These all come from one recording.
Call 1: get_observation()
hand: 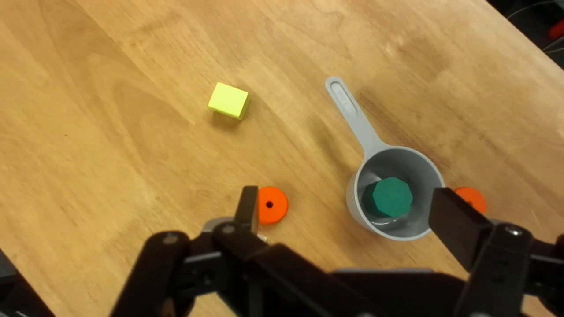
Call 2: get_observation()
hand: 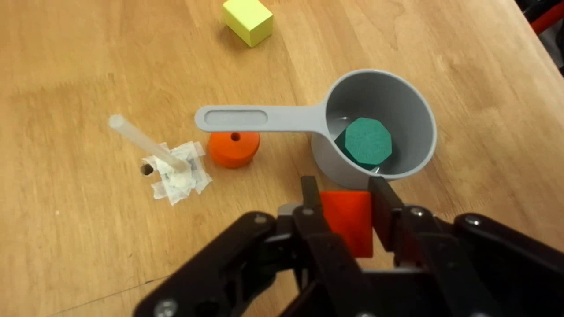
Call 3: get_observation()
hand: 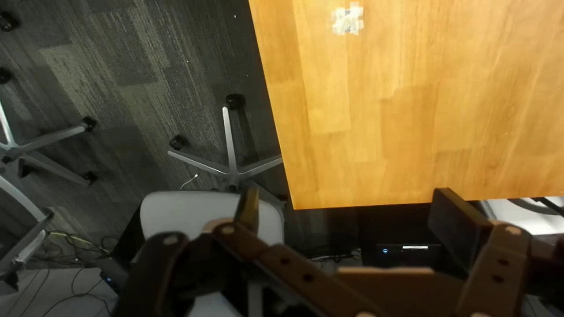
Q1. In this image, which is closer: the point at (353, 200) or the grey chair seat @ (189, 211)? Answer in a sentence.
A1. In the depth comparison of the point at (353, 200) and the grey chair seat @ (189, 211), the closer one is the point at (353, 200).

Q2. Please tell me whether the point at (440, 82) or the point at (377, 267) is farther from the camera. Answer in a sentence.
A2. Of the point at (440, 82) and the point at (377, 267), the one sitting further away is the point at (377, 267).

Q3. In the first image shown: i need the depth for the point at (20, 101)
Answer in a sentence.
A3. The point at (20, 101) lies at roughly 0.34 meters from the camera.

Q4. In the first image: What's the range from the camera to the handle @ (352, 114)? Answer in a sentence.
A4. The handle @ (352, 114) appears at a camera distance of 0.31 meters.

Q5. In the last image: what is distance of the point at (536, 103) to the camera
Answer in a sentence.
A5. The depth at the point at (536, 103) is 0.56 meters.

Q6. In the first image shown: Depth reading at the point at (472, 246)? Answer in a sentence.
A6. Relative to the camera, the point at (472, 246) sits at a depth of 0.13 meters.

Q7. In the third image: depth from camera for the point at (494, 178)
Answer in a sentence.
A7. The depth at the point at (494, 178) is 0.67 meters.

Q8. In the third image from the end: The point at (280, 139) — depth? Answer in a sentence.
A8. From the lens, the point at (280, 139) is about 0.36 meters away.

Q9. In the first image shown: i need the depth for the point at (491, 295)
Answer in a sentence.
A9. The point at (491, 295) is at a depth of 0.08 meters.

